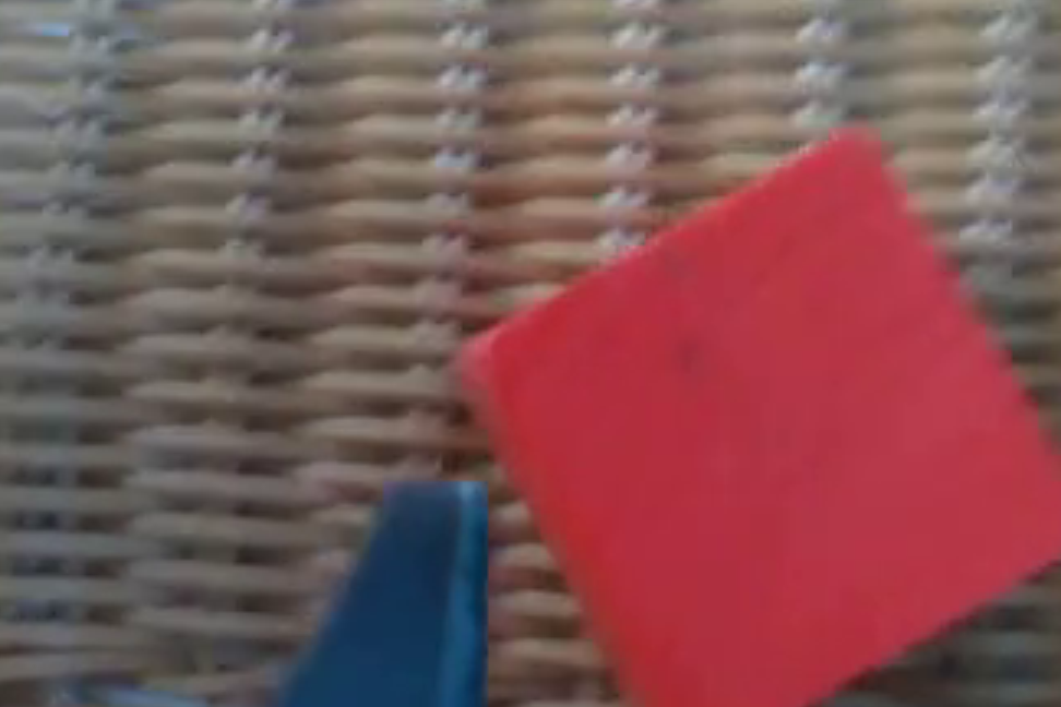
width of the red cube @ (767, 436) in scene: 5.0 centimetres
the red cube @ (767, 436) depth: 20.5 centimetres
